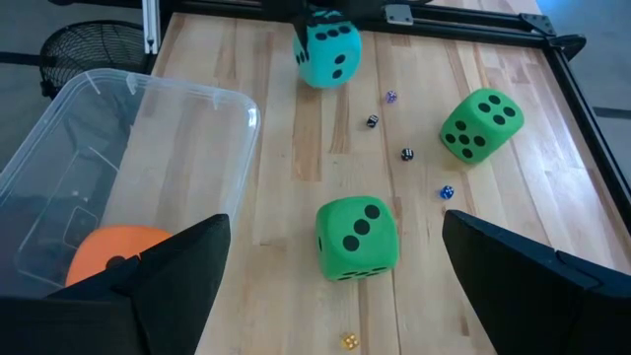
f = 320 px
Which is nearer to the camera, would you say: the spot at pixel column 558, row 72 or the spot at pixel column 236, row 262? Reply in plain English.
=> The spot at pixel column 236, row 262, it seems.
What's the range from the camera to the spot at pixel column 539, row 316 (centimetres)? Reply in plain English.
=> It's 6.8 cm away.
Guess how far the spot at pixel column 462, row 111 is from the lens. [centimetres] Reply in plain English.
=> Close to 44.4 cm.
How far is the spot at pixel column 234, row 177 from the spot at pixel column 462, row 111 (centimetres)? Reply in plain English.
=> Best guess: 33.3 cm.
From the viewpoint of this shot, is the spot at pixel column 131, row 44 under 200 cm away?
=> yes
